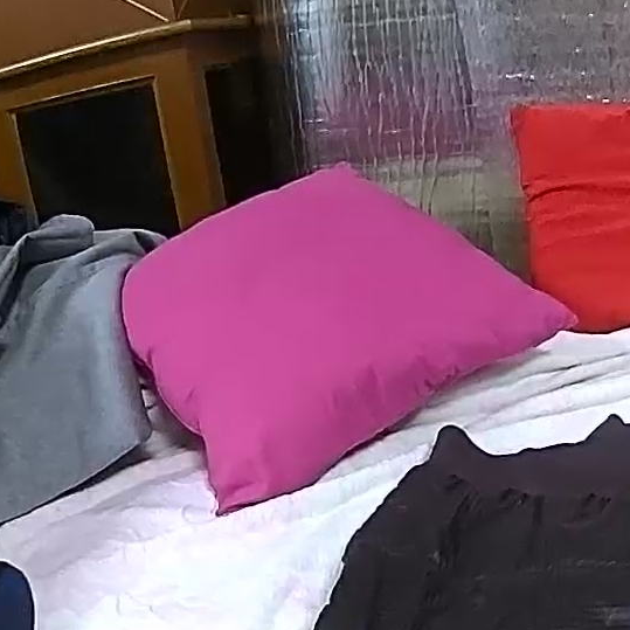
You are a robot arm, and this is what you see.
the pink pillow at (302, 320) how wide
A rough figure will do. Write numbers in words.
Three hundred fifty-nine millimetres
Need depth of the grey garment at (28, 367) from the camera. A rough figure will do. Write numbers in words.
Seven hundred fifty-seven millimetres
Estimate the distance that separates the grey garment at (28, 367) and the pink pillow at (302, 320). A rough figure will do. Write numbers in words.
Three hundred twenty-two millimetres
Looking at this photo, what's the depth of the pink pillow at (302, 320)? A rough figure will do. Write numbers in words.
Six hundred ninety-three millimetres
